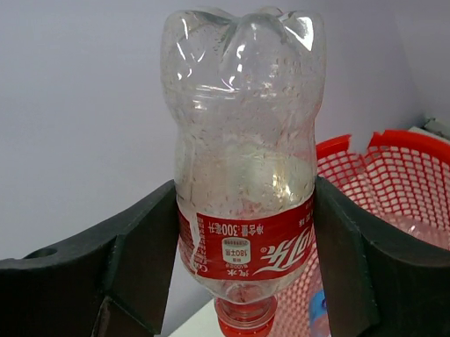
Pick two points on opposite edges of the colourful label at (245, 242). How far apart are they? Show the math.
Real span ~ 5.1 cm
Edges: (180, 251), (313, 234)
Apparent span = sqrt((313 - 180)**2 + (251 - 234)**2) = 134 px
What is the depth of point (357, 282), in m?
0.079
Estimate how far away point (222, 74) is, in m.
0.115
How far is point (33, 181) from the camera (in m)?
0.433
